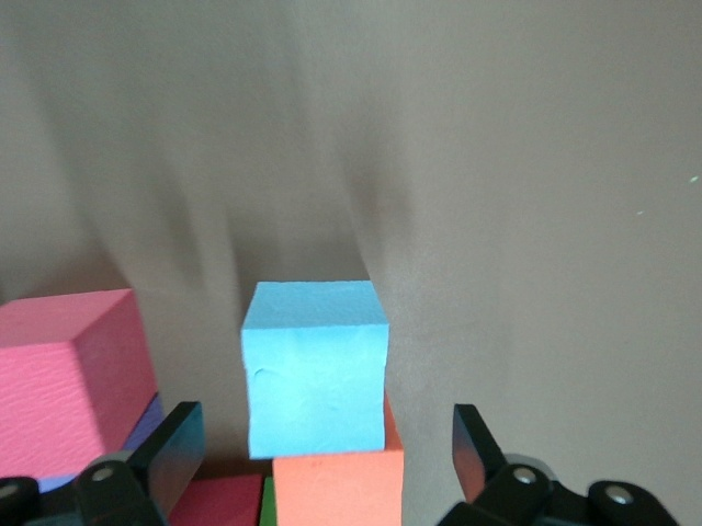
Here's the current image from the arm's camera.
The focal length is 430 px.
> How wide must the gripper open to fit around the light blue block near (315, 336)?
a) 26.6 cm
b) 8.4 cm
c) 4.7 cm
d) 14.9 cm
c
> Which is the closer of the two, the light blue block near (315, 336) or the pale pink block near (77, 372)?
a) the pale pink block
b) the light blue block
b
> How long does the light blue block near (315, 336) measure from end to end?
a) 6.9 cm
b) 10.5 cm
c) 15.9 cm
a
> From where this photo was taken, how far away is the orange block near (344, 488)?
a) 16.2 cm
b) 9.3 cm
a
